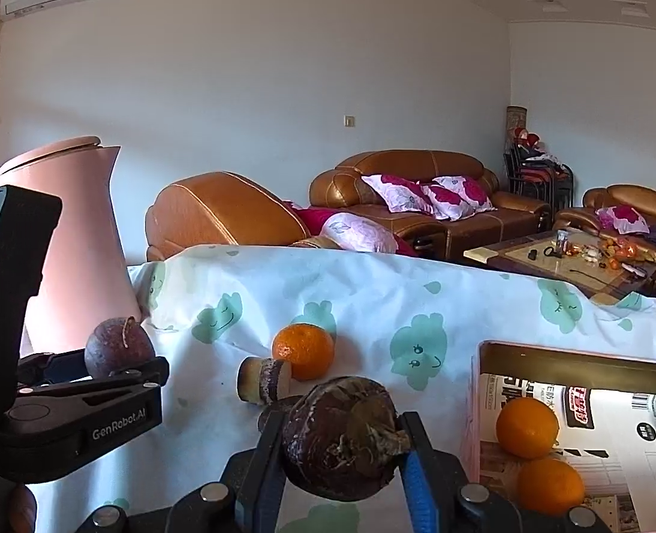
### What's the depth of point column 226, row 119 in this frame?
The depth is 226.9 centimeters.

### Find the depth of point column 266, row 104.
Close to 240.0 centimeters.

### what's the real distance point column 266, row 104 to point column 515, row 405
approx 259.3 centimeters

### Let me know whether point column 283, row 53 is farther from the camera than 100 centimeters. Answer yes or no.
Yes

